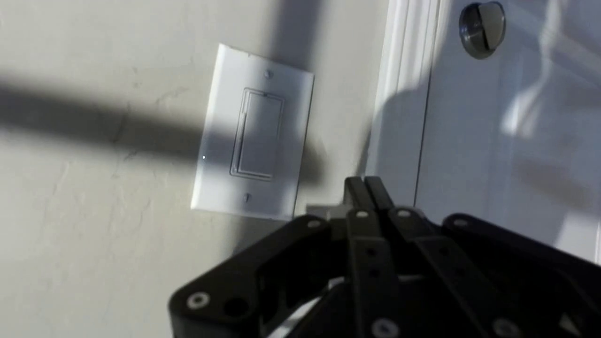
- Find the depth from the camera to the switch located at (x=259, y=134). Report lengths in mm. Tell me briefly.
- About 268 millimeters.
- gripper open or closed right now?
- It looks closed, with the two fingers together.
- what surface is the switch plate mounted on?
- a pale painted wall
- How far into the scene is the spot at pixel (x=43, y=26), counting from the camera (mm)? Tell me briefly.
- Approximately 210 millimeters.
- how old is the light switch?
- can't tell from a photo
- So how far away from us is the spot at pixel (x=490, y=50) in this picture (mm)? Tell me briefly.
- It's about 390 millimeters away.
